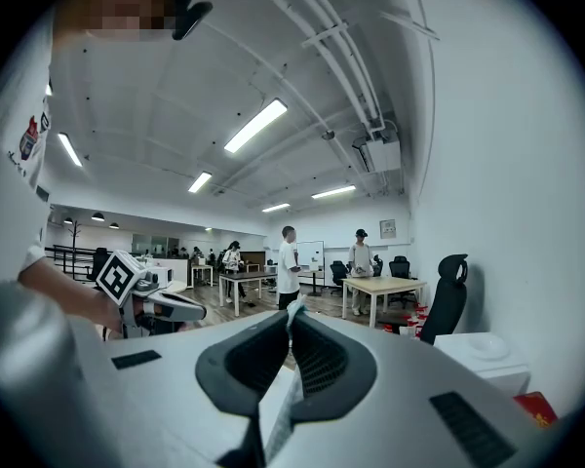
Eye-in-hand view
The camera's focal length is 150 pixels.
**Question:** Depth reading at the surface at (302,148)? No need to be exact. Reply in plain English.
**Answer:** Measured from the camera, the surface at (302,148) is 3.0 m away.

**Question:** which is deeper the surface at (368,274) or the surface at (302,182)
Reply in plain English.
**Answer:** Comparing the surface at (302,182) and the surface at (368,274), the more distant object is the surface at (302,182).

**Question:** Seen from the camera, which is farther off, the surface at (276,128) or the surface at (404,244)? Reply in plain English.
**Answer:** Comparing the surface at (276,128) with the surface at (404,244), the object at greater depth is the surface at (404,244).

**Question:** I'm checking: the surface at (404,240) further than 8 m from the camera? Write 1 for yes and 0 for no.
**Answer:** 0

